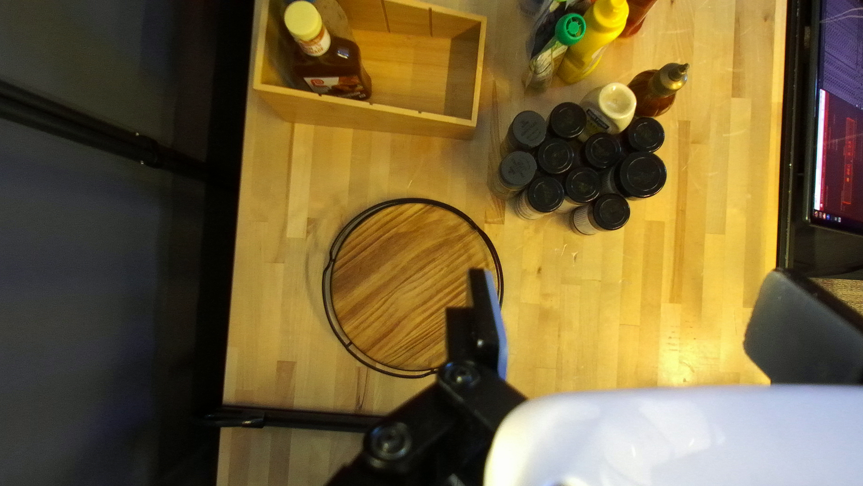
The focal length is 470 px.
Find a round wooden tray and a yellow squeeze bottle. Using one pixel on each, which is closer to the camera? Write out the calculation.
Round wooden tray: at (406, 250), depth ≈ 64.8 cm
Yellow squeeze bottle: at (585, 53), depth ≈ 58.8 cm
Depths: 58.8 < 64.8
Answer: yellow squeeze bottle
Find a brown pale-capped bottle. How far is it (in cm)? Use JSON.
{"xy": [654, 85], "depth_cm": 53.6}
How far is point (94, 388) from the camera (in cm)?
62.5
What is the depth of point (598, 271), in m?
0.667
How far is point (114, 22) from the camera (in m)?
0.641
